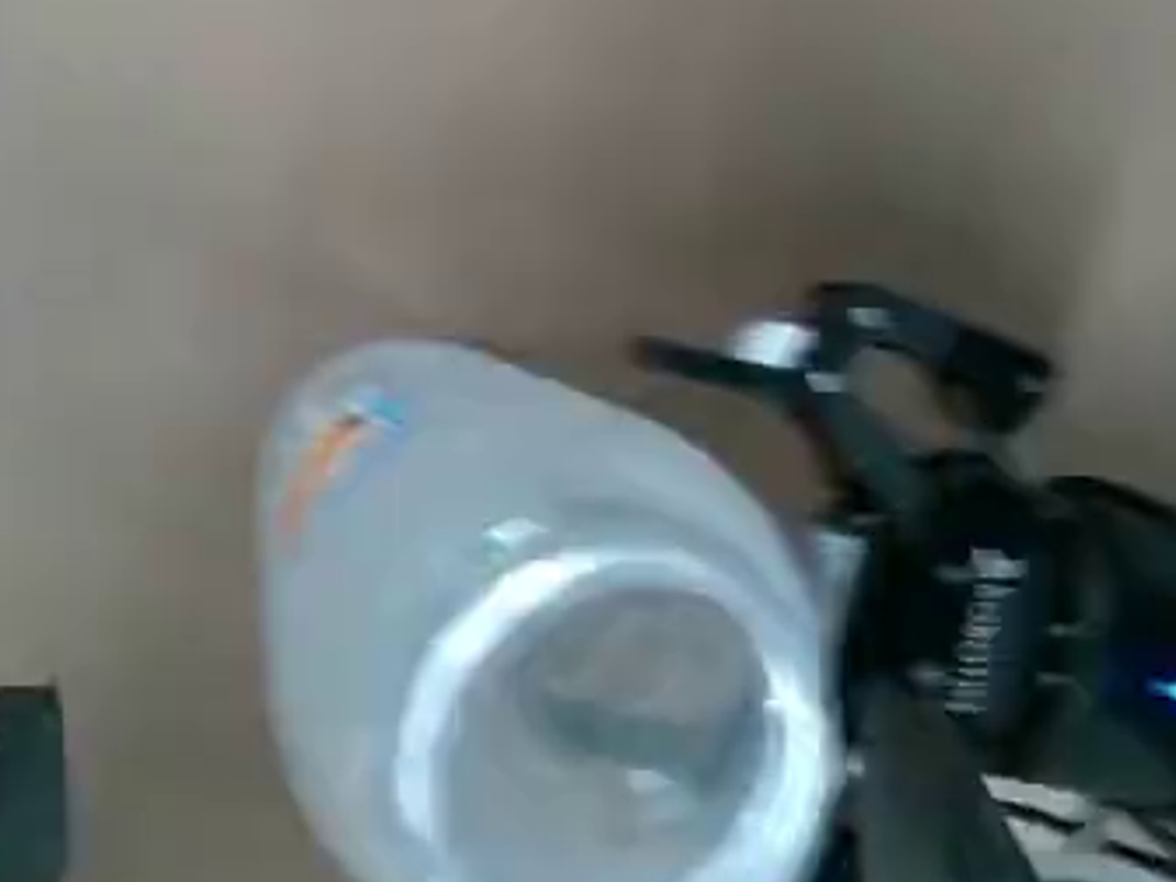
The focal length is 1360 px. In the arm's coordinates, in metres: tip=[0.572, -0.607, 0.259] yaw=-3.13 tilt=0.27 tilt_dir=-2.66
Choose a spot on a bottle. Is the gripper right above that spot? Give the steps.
Bottle: at (551, 638)
Spot straight below the gripper: (441, 654)
Offset right in the image ≈ 0.016 m
Offset up in the image ≈ 0.000 m
Image right, in the arm's axes = (cos(yaw), sin(yaw)) = (cos(-3.13), sin(-3.13)) = (-1.000, -0.012)
Image up, in the arm's axes = (-sin(yaw), cos(yaw)) = (0.012, -1.000)
Move = offset right × image right + offset up × image up = 0.016 × (-1.000, -0.012) + 0.000 × (0.012, -1.000) = (-0.016, 0.000) m
Goal = tip + move = (0.572, -0.607) + (-0.016, 0.000) = (0.556, -0.607) m
Distance to move = √((-0.016)² + 0.000²) = 0.016 m
Lined up (within 0.02 m)? 0.016 < 0.02, so yes
